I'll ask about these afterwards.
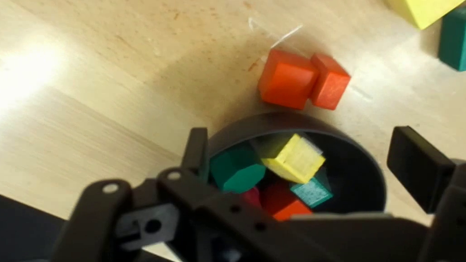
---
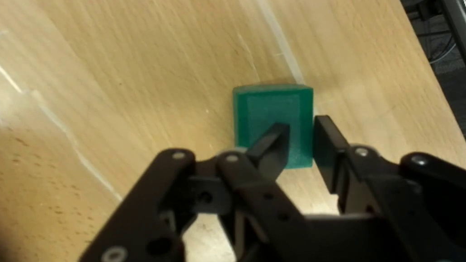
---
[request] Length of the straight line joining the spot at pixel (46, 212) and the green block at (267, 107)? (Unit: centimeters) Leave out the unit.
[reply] 13.9
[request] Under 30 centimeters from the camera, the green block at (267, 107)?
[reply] yes
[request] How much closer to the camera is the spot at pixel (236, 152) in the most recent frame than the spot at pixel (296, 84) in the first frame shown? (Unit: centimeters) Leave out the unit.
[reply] 11.1
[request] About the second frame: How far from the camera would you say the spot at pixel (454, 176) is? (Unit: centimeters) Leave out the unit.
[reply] 10.9
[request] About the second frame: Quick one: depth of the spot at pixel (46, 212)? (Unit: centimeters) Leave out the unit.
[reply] 19.4
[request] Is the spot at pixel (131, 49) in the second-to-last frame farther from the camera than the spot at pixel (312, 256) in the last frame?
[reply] yes
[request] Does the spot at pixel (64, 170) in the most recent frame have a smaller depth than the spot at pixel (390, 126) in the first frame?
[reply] yes
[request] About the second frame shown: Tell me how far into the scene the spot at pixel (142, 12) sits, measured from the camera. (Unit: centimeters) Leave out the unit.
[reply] 17.3
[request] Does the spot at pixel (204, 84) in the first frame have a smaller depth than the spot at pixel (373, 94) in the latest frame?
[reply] no
